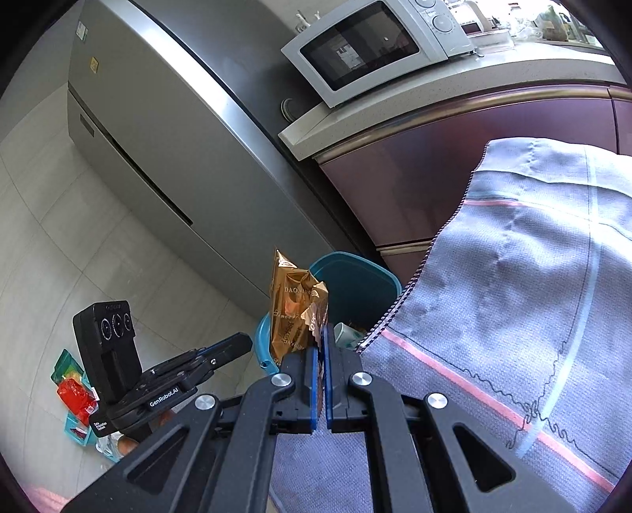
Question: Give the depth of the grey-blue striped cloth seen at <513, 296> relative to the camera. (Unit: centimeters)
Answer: Roughly 11.6 centimeters

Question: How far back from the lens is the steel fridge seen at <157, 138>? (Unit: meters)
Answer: Roughly 0.489 meters

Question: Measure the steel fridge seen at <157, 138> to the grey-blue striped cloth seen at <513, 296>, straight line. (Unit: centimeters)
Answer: Roughly 78.6 centimeters

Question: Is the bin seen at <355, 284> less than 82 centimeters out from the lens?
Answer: Yes

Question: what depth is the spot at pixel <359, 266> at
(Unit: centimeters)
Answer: Roughly 33.6 centimeters

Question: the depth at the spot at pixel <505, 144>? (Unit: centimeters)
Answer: Roughly 19.0 centimeters

